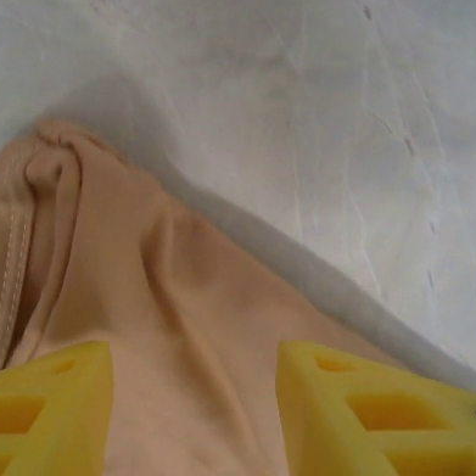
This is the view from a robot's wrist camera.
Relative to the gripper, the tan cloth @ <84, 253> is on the left.
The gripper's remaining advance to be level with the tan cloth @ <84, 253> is 2.1 cm.
